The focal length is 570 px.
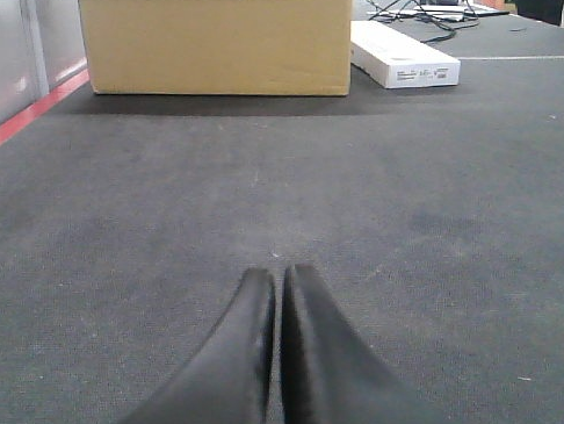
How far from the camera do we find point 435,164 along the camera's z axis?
69.4cm

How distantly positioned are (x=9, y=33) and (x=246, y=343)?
1.015 m

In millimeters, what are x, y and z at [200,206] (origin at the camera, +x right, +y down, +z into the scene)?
(-84, -6, 591)

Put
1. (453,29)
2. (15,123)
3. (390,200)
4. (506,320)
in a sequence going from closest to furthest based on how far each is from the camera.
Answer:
(506,320) → (390,200) → (15,123) → (453,29)

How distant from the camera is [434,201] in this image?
0.595 meters

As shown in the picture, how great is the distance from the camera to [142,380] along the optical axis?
1.201 feet

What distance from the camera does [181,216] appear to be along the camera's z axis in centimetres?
56.9

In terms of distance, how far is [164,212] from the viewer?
0.577 meters

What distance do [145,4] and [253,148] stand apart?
1.185ft

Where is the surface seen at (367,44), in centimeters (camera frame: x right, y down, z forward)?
(18.1, -35.3, 118.6)

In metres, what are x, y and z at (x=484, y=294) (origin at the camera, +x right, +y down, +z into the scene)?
(0.155, 0.062, 0.446)

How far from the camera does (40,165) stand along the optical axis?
2.300 feet

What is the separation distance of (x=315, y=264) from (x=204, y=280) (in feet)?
0.303

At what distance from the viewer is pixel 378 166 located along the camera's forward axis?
68.8 cm

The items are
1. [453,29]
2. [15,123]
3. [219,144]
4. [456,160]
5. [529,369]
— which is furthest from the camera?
[453,29]

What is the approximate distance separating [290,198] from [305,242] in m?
0.099

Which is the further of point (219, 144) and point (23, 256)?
point (219, 144)

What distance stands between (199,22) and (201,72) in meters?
0.085

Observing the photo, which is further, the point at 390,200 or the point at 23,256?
the point at 390,200

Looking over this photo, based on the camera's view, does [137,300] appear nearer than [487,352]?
No

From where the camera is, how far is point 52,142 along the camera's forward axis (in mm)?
780

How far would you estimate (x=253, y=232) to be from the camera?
53.7 centimetres

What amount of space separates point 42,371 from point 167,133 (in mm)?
489
